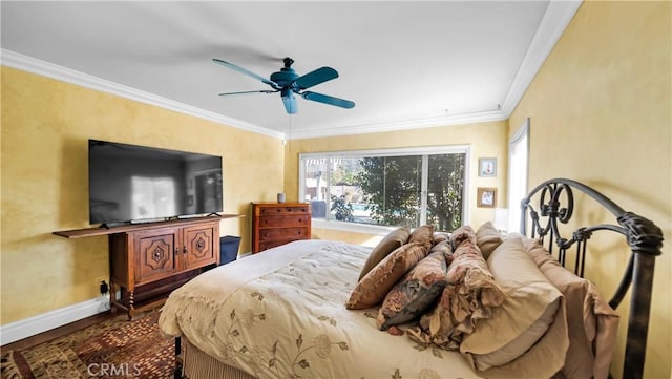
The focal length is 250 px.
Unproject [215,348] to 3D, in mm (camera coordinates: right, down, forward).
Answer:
(-671, 885, 1391)

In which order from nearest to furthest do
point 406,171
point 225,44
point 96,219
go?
point 225,44
point 96,219
point 406,171

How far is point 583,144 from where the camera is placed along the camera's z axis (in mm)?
1278

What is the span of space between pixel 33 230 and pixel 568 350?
3820mm

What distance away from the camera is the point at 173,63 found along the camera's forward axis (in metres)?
2.24

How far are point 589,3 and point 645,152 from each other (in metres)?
0.91

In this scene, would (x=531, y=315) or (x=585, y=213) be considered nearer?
(x=531, y=315)

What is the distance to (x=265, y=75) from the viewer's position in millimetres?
2457

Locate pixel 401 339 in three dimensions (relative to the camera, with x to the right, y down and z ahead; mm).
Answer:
(287, 657, 1090)

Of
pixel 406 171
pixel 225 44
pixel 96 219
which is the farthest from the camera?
pixel 406 171

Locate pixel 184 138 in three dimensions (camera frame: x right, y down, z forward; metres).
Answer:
(-2.10, -0.71, 3.44)

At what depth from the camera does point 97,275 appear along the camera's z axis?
2.64 m

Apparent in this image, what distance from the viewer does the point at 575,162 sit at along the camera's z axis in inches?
53.4

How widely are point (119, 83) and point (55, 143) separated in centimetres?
84

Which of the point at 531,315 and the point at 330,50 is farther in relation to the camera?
the point at 330,50

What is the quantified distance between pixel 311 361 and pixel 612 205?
133 centimetres

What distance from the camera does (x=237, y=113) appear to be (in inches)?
148

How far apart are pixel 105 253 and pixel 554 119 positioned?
425 centimetres

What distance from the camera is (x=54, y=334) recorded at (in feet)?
7.41

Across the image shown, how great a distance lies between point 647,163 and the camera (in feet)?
2.75

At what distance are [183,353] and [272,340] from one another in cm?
88

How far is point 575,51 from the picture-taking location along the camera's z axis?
1383 mm
